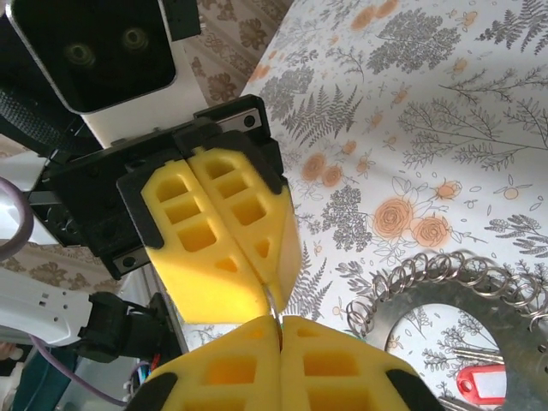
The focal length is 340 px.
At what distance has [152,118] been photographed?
0.152 metres

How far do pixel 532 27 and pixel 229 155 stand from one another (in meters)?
0.315

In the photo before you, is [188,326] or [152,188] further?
[188,326]

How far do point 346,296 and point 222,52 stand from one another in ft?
2.108

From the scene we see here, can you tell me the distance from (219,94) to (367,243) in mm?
589

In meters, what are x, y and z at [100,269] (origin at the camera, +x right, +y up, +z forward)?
(-0.417, -0.152, 0.787)

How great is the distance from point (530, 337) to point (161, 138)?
0.803 ft

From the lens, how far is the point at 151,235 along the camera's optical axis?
10.5 cm

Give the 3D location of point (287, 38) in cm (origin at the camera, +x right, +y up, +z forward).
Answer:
(2.1, 32.7, 65.4)

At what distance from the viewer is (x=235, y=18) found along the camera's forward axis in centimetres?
74.3

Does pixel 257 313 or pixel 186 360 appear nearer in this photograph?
pixel 186 360

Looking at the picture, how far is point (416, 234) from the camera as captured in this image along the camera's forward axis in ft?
0.959

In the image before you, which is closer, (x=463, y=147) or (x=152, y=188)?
(x=152, y=188)

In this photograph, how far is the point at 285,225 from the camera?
0.356 ft

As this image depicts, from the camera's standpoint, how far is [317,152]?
44.3 cm

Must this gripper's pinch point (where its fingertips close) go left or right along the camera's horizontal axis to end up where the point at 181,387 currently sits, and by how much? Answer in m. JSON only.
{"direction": "left", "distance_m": 0.018}

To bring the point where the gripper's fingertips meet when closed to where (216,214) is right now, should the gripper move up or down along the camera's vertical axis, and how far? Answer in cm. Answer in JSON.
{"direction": "up", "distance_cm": 3.3}

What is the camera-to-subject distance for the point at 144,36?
11.5 cm

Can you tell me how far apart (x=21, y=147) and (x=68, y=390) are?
581mm

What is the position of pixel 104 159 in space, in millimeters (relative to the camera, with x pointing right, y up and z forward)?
(-69, 18, 132)

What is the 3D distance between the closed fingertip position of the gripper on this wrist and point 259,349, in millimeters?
23

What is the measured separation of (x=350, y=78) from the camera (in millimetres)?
450

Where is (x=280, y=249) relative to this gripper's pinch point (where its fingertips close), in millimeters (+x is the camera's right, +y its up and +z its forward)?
(0, 22, 9)

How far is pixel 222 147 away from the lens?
130mm

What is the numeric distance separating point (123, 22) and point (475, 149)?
27.9 cm

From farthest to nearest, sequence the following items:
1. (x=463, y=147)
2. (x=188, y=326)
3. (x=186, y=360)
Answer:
(x=188, y=326)
(x=463, y=147)
(x=186, y=360)

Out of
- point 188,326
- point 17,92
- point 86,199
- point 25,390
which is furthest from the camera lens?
point 25,390
